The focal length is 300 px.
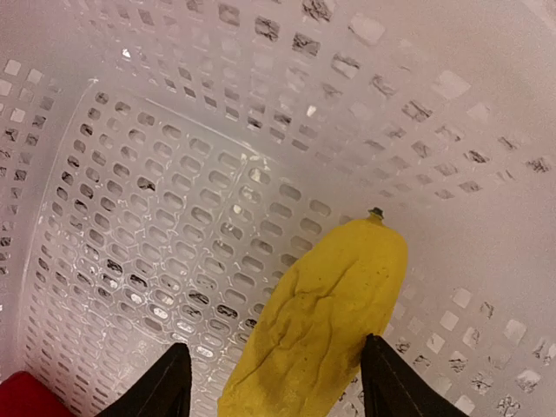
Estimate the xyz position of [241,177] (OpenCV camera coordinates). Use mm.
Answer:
(-13, -13, 137)

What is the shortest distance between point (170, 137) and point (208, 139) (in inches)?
0.77

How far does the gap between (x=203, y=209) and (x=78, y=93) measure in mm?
102

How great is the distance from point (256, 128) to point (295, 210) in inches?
1.69

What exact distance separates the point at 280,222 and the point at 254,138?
4.0 cm

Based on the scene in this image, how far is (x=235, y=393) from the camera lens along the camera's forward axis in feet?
0.340

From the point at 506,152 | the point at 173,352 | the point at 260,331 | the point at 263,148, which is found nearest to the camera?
the point at 506,152

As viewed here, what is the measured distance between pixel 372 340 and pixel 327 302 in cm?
2.0

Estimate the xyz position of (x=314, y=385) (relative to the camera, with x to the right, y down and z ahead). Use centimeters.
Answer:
(1.6, 6.3, 9.2)

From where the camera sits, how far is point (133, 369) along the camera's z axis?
147 mm

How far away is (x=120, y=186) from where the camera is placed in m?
0.140

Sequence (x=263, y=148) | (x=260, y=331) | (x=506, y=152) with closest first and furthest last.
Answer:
(x=506, y=152), (x=260, y=331), (x=263, y=148)

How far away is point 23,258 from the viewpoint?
144 mm

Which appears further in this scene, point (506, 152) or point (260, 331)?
point (260, 331)

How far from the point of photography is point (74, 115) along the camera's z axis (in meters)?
0.139

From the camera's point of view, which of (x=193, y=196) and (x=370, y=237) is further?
(x=193, y=196)

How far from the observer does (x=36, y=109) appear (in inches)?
4.73

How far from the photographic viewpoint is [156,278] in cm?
14.4

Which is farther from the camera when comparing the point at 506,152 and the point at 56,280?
the point at 56,280

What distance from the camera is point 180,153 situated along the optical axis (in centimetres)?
13.8

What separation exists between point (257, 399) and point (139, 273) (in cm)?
8.7

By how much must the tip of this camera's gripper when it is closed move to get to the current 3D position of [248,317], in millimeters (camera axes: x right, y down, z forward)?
(-12, 4, 49)

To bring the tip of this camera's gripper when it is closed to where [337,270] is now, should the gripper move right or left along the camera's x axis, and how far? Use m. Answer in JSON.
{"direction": "right", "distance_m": 0.021}

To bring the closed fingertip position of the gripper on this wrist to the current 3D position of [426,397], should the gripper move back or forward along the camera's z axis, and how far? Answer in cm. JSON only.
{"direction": "back", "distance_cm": 3.8}

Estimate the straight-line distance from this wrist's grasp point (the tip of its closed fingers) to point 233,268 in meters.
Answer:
0.056

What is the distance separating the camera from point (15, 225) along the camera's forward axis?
0.435 ft

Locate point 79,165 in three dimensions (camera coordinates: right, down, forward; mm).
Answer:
(-105, -22, 140)
